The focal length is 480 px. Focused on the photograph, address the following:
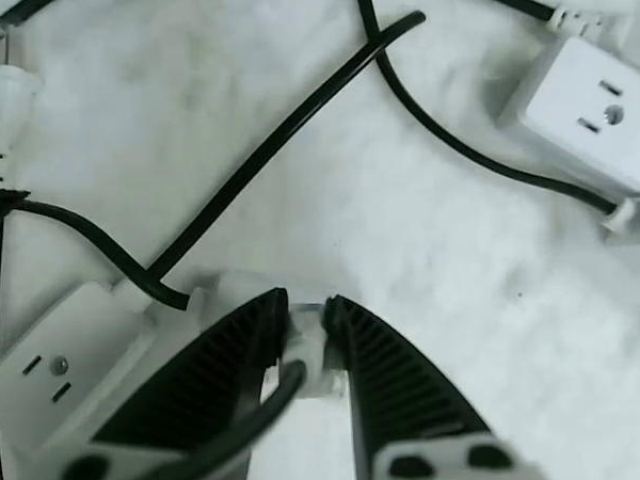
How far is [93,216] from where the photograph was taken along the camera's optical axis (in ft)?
0.53

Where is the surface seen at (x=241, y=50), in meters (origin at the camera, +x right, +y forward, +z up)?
(-0.026, 0.159, 0.062)

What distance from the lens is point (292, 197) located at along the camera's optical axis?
15.9 centimetres

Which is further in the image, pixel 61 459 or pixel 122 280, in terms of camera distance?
pixel 122 280

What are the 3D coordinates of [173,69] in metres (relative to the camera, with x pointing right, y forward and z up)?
(-0.048, 0.161, 0.056)

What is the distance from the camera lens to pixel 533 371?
0.15 m

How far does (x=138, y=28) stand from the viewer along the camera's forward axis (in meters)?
0.16

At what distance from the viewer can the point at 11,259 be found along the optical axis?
0.538ft

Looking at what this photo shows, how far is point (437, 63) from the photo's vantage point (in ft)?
0.51

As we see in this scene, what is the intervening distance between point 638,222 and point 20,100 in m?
0.20

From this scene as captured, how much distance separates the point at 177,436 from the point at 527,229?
122 millimetres

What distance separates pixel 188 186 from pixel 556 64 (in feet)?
0.38

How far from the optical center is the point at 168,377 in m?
0.10

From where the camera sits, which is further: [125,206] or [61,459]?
[125,206]

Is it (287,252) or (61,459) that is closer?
(61,459)

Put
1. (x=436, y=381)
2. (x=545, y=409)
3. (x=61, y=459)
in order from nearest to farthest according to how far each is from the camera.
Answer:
(x=61, y=459) < (x=436, y=381) < (x=545, y=409)

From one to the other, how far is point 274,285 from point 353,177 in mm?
44

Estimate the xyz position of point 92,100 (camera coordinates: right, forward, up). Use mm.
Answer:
(-75, 162, 46)

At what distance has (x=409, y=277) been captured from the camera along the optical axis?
0.515 ft

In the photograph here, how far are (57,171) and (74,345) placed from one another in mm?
58

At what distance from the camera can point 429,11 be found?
0.512 feet

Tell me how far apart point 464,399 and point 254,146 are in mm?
104

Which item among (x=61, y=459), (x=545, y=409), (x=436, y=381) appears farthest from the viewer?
(x=545, y=409)
